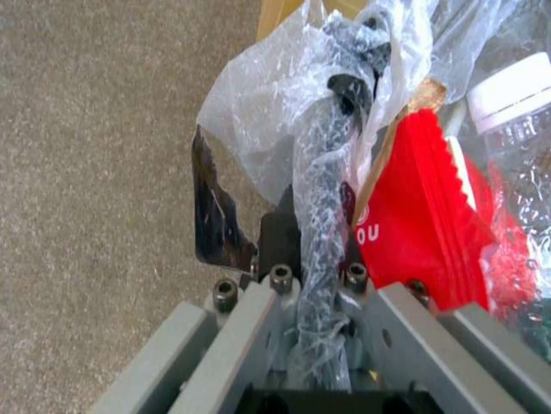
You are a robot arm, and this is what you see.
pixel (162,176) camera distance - 31.0 cm
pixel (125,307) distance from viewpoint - 27.5 cm
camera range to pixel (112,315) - 26.9 cm
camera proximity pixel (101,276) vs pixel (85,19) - Pixel (101,276)
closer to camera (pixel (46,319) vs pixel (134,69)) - Pixel (46,319)
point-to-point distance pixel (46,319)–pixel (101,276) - 5.1 cm
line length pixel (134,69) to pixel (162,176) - 10.4 cm
